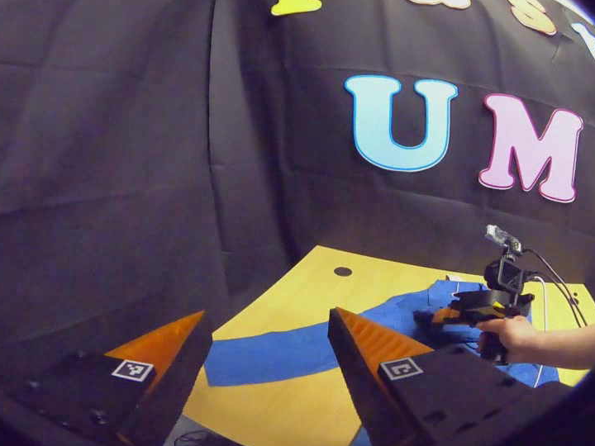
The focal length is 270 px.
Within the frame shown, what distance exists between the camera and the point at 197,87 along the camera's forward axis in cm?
73.3

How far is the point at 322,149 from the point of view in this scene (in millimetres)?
806

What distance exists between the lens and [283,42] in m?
0.687

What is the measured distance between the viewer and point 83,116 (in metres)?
0.464

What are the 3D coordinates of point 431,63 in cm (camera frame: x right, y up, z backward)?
(40.9, 50.4, -55.7)

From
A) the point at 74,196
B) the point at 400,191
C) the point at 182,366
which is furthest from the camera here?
the point at 400,191

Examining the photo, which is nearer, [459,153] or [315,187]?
[459,153]

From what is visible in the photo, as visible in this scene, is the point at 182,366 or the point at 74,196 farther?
the point at 74,196

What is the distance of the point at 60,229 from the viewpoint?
47.5 centimetres

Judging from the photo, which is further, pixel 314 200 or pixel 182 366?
pixel 314 200

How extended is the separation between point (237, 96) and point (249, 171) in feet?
1.020

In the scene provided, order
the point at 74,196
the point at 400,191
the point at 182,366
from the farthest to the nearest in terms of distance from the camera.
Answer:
the point at 400,191
the point at 74,196
the point at 182,366

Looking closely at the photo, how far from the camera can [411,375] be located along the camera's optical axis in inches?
2.78

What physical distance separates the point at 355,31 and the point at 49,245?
1.114 m

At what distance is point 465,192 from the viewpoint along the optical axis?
26.32 inches

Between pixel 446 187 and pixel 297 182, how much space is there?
49.1 centimetres

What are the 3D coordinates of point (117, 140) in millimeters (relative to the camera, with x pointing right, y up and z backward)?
(-488, 250, -567)

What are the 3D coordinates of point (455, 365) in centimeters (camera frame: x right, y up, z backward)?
(5.9, -5.9, -7.0)

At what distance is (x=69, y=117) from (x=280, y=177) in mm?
709

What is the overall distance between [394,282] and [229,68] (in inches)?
37.12

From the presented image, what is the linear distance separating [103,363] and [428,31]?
95.2cm

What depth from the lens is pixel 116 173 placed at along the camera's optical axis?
1.933ft

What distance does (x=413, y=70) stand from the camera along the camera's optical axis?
58.9cm
